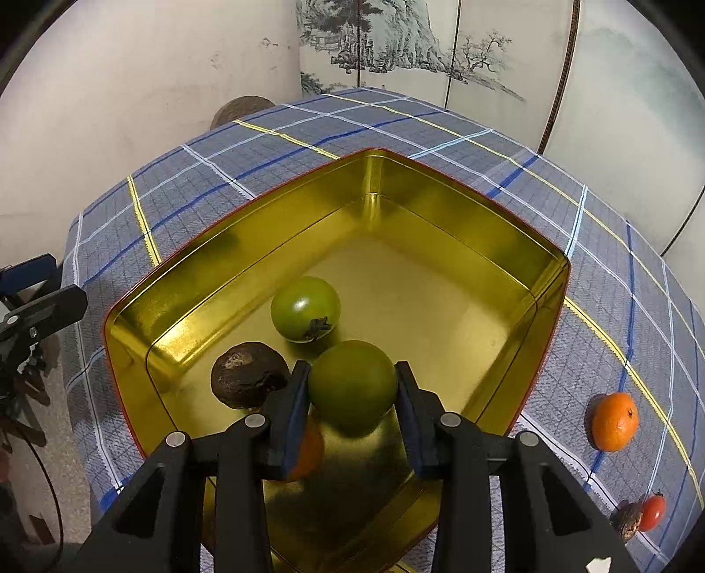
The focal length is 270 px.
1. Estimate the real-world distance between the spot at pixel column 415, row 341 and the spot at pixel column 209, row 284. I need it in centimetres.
13.7 centimetres.
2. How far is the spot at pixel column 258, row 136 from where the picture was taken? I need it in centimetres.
33.5 centimetres.
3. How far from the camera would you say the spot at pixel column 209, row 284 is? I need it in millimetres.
164 millimetres.
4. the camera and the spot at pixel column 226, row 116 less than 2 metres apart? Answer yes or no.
Yes.
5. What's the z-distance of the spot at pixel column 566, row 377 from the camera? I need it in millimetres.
137 millimetres.
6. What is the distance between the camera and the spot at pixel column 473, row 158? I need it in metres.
0.301 metres.
